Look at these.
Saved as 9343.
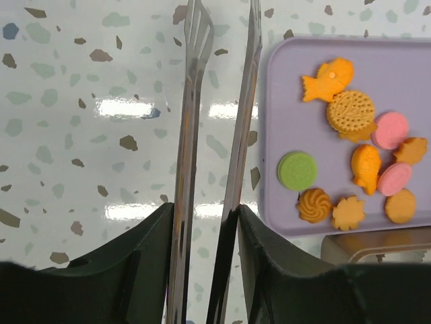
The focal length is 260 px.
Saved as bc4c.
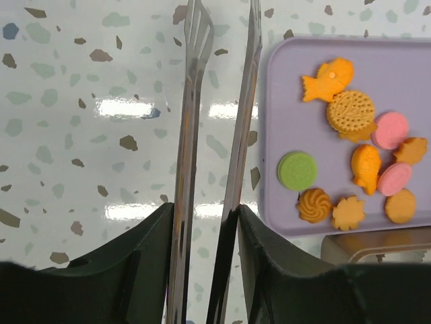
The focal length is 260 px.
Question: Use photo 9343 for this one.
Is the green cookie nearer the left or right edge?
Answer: right

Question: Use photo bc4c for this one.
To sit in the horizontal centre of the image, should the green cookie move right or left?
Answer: left

